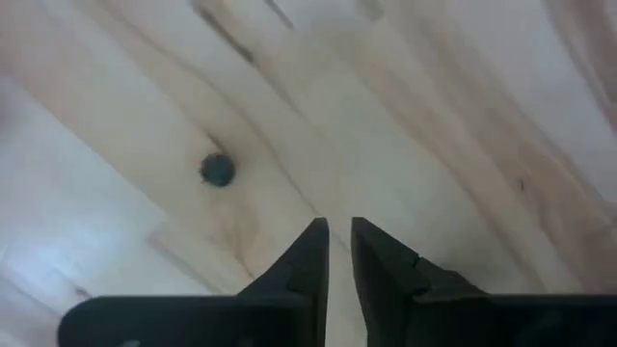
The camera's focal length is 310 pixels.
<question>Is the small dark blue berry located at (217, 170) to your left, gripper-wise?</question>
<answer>yes</answer>
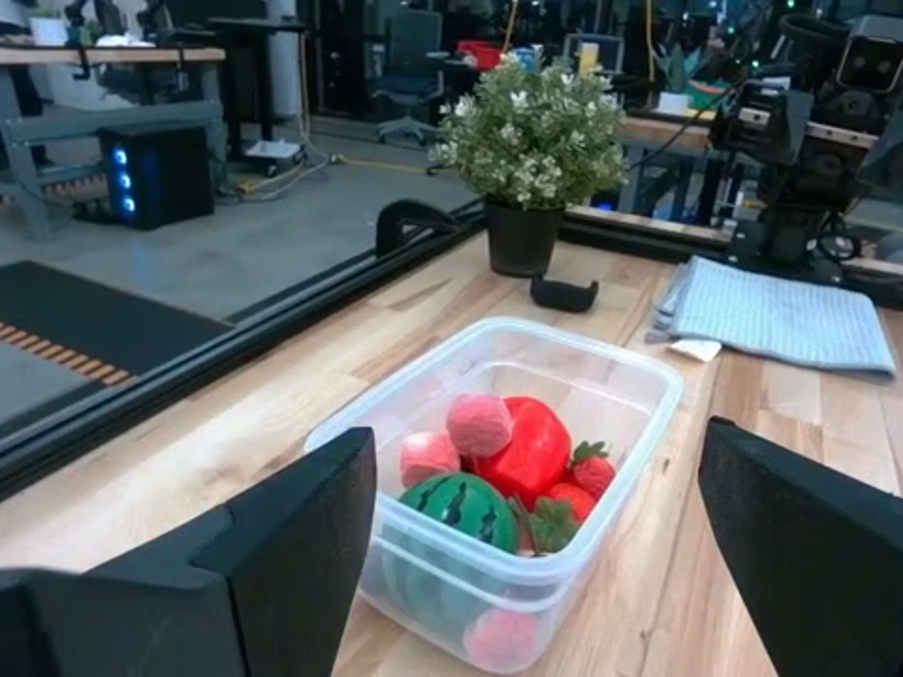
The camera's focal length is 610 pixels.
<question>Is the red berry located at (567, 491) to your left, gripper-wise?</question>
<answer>no</answer>
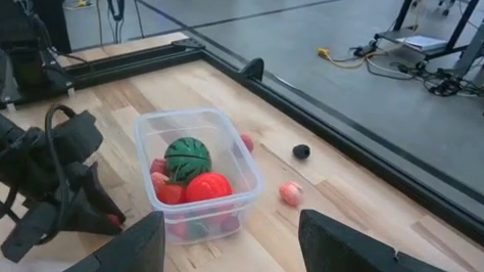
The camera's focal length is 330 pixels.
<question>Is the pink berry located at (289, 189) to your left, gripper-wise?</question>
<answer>no</answer>
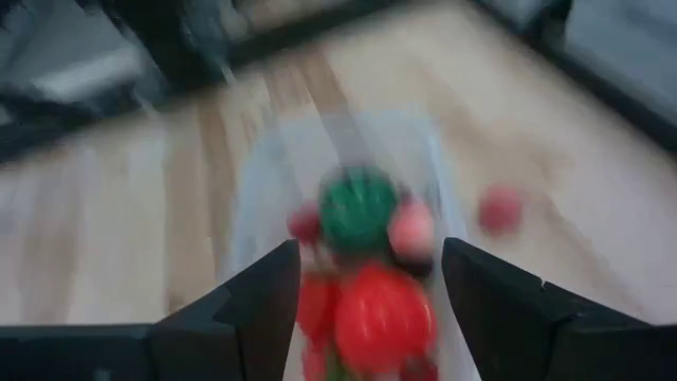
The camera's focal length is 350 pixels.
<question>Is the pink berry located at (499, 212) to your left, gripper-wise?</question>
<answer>no</answer>
